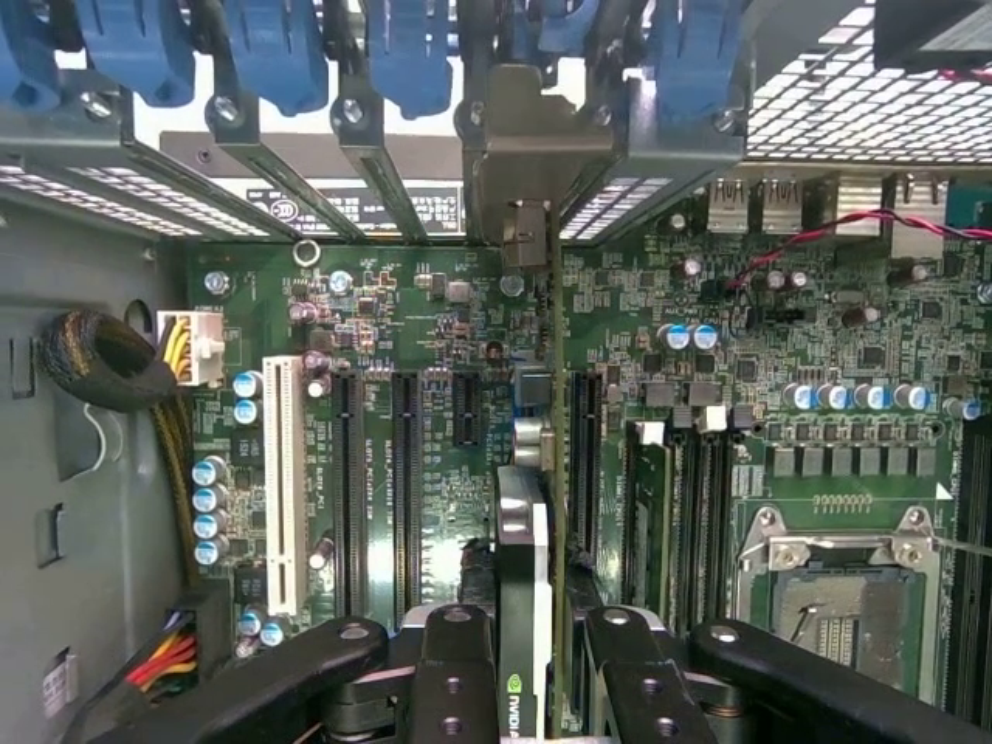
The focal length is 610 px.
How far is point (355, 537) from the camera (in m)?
0.214
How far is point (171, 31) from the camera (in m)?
0.087
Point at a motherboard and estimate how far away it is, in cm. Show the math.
Pixel: (766, 427)
Edges: (196, 420), (958, 472)
Size in the image = √((958 - 196)² + (472 - 420)²) = 764 px
Real size ≈ 27.3 cm
Distance = focal length · real size / size in the image = 610 · 27.3 / 764 = 21.8 cm
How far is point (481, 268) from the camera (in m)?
0.209
